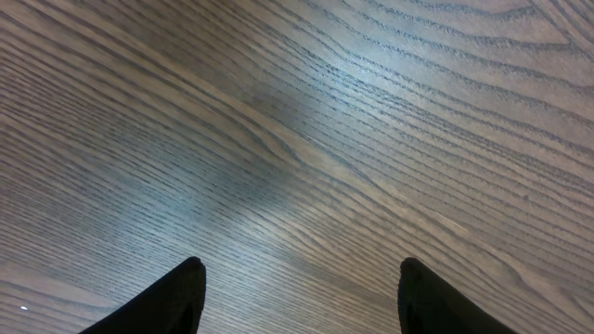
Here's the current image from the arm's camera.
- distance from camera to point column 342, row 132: 0.173m.
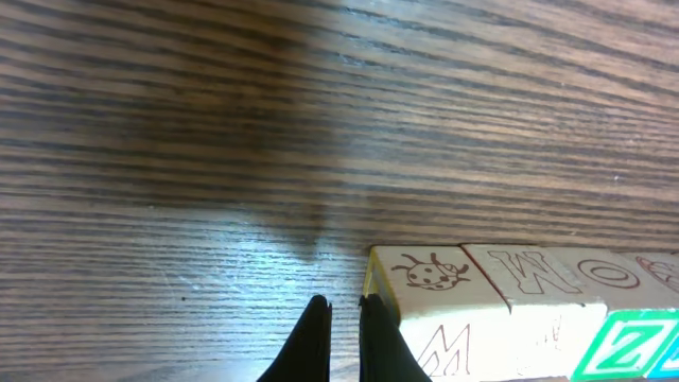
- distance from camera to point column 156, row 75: 0.077m.
